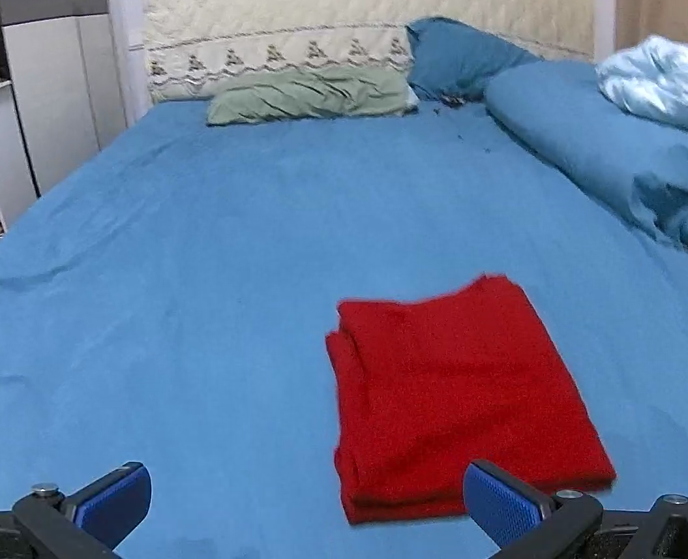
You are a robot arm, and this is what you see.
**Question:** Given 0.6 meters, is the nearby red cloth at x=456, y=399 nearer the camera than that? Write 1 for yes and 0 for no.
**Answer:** 1

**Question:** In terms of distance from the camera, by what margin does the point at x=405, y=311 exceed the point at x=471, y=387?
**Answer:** 0.091 meters

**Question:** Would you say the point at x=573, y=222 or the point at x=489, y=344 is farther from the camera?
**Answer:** The point at x=573, y=222

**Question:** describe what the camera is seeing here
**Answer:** A folded red cloth lies on a bed with a blue sheet, with pillows and bunched bedding toward the headboard and two gripper fingers at the bottom edge.

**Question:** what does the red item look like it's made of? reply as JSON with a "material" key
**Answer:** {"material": "fabric"}

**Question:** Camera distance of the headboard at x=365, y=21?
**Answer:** 1.590 meters

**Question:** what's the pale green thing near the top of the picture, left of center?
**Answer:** It looks like a wrinkled green pillow.

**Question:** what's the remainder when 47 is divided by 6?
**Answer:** The remainder is 5.

